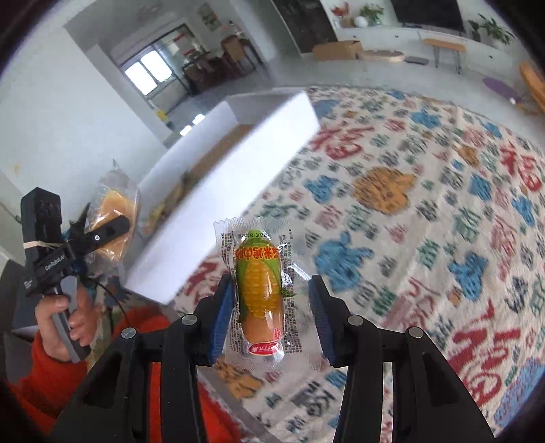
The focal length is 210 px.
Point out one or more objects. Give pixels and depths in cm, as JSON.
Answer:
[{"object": "patterned woven tablecloth", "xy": [443, 222], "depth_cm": 20.7}, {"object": "corn-printed sausage snack", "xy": [261, 296], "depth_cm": 10.5}]

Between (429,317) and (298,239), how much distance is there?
0.20 meters

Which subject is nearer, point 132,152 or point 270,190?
point 270,190

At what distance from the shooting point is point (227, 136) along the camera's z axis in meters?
0.59

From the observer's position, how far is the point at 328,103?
0.47 meters

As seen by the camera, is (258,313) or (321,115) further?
(321,115)

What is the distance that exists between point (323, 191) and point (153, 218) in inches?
15.78

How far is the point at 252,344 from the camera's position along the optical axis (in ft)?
0.35

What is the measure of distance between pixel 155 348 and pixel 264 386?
20.7cm

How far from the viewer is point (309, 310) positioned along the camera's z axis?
0.24m

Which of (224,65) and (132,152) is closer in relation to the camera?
(132,152)

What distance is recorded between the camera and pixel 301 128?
0.38 m

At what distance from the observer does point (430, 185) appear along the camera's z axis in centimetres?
24.0

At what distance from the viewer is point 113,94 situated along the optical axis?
49.32 inches

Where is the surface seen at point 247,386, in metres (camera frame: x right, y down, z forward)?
(-0.028, 0.204, 0.208)

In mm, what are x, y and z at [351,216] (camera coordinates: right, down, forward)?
(115, -12, 279)

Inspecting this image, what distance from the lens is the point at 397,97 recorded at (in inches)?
14.66

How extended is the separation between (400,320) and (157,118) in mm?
3697
